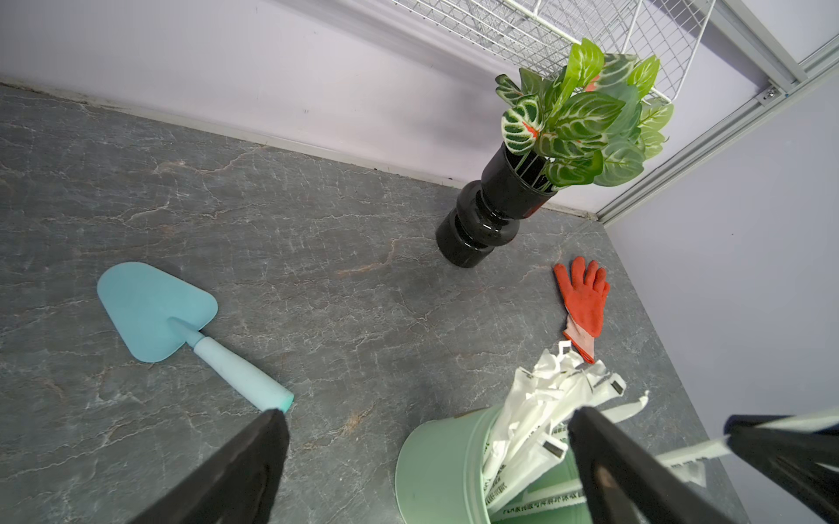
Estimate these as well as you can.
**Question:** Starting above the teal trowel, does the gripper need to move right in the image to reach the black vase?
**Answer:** yes

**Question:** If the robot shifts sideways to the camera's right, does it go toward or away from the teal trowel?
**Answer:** away from

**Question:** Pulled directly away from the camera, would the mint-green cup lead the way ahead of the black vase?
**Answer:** no

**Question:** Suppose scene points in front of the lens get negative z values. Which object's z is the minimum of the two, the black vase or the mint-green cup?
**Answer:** the black vase

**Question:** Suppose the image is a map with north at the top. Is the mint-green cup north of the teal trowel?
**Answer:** no

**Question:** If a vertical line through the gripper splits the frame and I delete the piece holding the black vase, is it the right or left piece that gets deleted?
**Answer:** right

